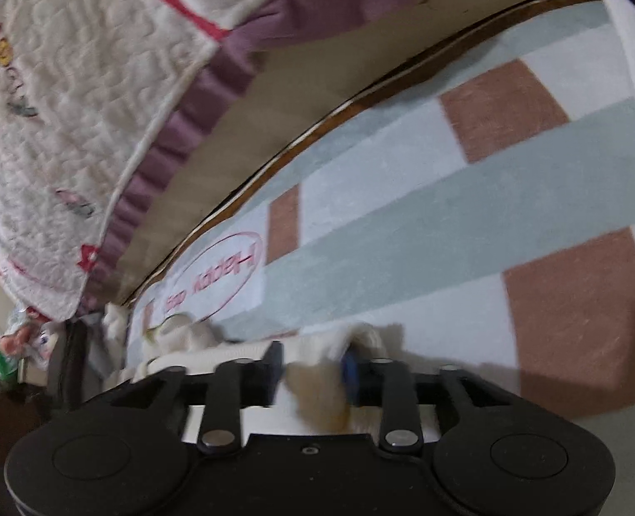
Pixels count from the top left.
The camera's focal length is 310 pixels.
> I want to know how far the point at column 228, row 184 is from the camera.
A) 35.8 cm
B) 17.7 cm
A
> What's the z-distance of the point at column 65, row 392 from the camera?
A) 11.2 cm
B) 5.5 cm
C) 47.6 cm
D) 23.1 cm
C
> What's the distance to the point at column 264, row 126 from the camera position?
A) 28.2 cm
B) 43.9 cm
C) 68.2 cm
A
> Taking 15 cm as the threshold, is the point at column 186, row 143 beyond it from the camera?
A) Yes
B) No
A
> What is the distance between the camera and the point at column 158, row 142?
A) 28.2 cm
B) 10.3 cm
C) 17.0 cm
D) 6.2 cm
A
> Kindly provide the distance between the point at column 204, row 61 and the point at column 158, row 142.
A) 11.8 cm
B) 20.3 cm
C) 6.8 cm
A
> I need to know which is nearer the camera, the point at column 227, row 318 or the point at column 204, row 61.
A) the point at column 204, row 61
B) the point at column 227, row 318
A
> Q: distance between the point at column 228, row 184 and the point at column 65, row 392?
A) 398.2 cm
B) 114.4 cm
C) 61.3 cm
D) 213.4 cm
C
